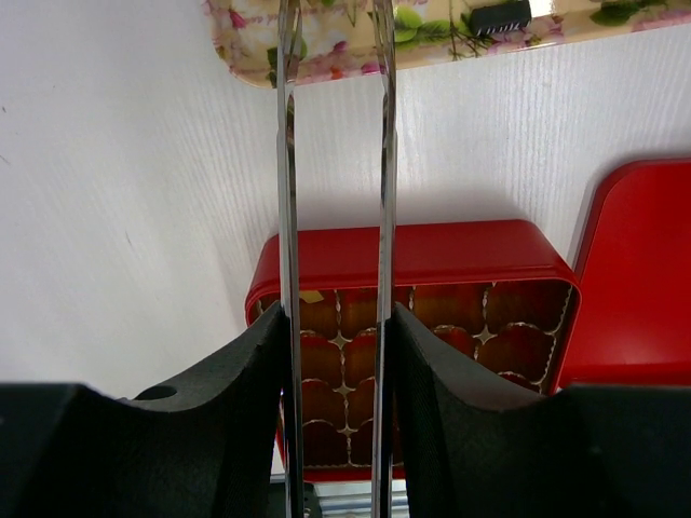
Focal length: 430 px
How much distance lies between the point at (516, 371) and the point at (69, 328), point to point (centimetres)? Use a full sentence.
Answer:
The actual distance between the point at (516, 371) and the point at (69, 328) is close to 32.2 centimetres.
Measure how far the point at (54, 255) and the point at (63, 100) are from each other. (Unit: centimetres) Use a full sentence.
Answer:
In the real scene, the point at (54, 255) and the point at (63, 100) are separated by 10.7 centimetres, point to point.
I need the actual distance from the point at (510, 301) to the point at (673, 189), not the on-screen one. (Unit: centimetres) Use a full sentence.
Answer:
Between the point at (510, 301) and the point at (673, 189), the distance is 12.0 centimetres.
Compute the depth of the point at (673, 189) in camera coordinates. (Unit: centimetres) Use a full sentence.
Answer:
As far as I can tell, the point at (673, 189) is 25.0 centimetres from the camera.
Depth reading at the point at (54, 255) (centimetres)? Use a full sentence.
Answer:
In this image, the depth of the point at (54, 255) is roughly 28.0 centimetres.
is the point at (63, 100) nearer to camera compared to the point at (212, 391)
Answer:
no
Which object lies further away from the lens, the point at (510, 301) or the point at (69, 328)? Use a full sentence.
Answer:
In terms of distance to the camera, between the point at (510, 301) and the point at (69, 328) the larger belongs to the point at (69, 328).
